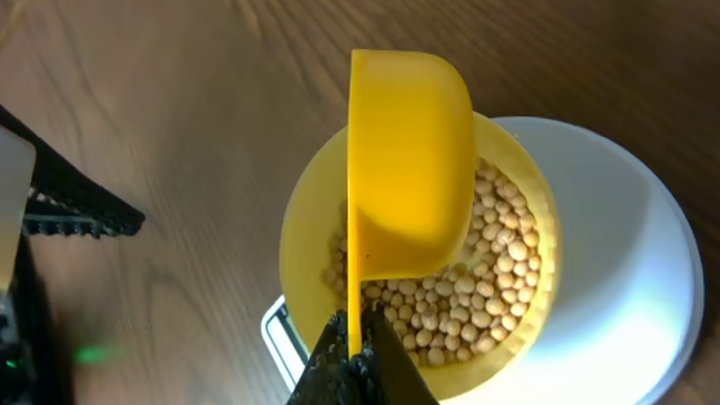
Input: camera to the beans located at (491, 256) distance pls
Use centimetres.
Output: 18.5
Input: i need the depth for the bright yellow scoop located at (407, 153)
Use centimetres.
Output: 10.1
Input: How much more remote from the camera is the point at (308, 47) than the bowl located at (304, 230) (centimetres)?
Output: 12.1
